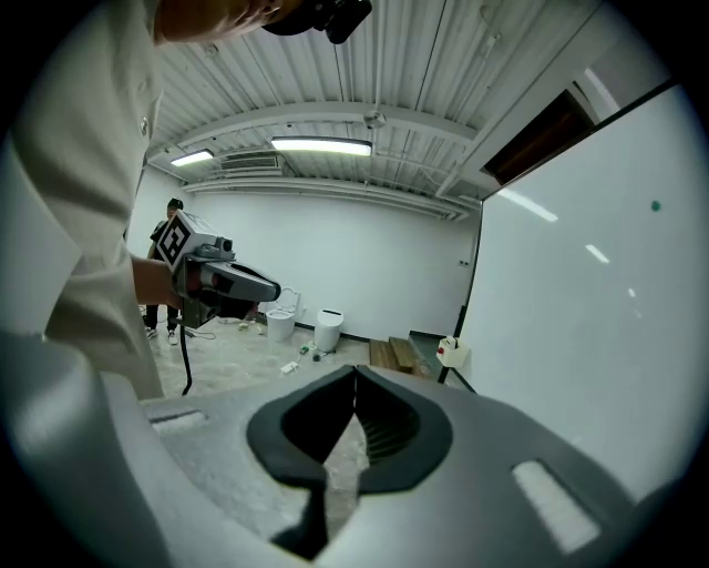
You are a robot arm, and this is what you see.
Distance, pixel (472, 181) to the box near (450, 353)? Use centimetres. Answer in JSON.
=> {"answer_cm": 219}
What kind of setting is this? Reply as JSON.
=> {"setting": "indoor room"}
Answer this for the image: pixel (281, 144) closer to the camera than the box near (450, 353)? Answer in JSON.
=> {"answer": false}
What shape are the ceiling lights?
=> The ceiling lights are long rectangles.
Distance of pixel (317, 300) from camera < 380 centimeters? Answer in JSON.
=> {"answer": true}
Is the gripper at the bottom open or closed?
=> The gripper looks closed or nearly so, with its finger tips meeting.
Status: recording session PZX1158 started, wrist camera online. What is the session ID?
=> The session ID is PZX1158.
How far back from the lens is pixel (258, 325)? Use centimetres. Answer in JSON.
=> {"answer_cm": 256}
